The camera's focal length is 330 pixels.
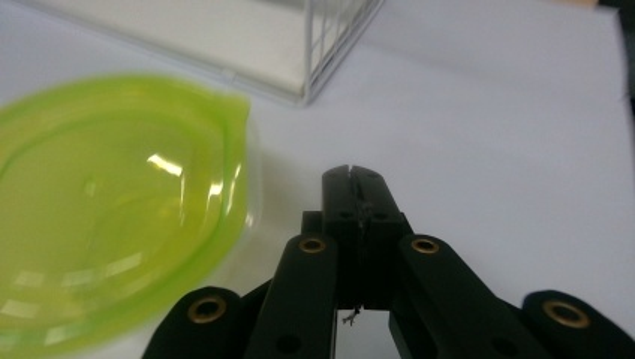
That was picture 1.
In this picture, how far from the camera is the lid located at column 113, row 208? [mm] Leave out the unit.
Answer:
148
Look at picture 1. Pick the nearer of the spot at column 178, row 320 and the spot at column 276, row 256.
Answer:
spot at column 178, row 320
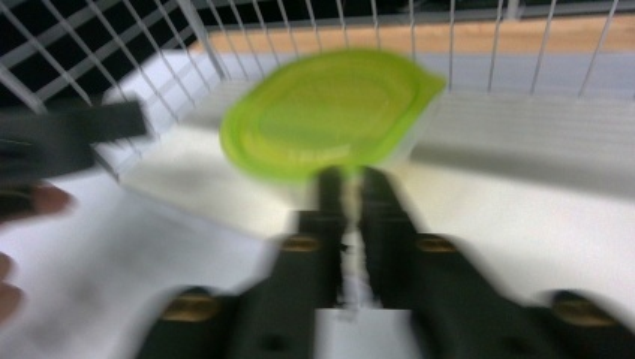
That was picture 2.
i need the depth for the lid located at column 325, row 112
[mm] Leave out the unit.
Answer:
166
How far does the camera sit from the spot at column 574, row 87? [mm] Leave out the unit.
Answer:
207
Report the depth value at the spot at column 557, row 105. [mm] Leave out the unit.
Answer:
201
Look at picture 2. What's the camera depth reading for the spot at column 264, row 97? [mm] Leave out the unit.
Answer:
183
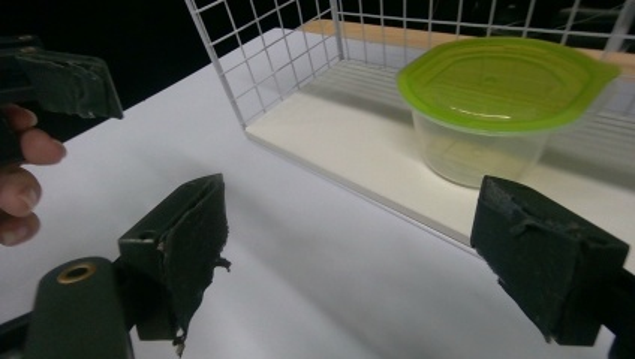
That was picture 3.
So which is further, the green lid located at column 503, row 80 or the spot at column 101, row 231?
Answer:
spot at column 101, row 231
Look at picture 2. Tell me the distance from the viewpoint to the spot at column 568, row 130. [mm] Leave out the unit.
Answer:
186
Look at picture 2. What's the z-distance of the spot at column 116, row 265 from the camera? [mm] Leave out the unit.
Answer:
233
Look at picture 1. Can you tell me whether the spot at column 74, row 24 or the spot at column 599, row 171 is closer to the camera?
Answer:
spot at column 599, row 171
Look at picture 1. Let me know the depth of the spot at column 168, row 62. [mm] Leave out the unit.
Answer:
233
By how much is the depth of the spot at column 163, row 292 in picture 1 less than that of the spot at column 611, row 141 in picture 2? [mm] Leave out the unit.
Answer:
52
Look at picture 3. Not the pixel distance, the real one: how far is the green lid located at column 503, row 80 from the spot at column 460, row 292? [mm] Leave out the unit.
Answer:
127
